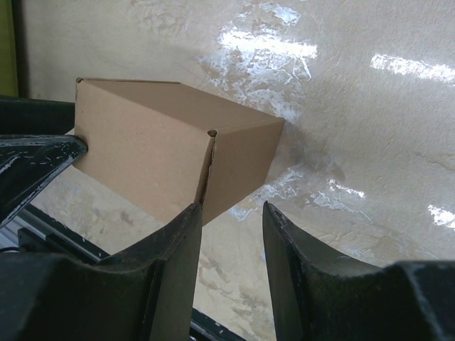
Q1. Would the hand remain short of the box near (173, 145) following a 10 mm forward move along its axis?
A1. Yes

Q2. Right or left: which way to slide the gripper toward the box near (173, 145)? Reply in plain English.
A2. Hmm, left.

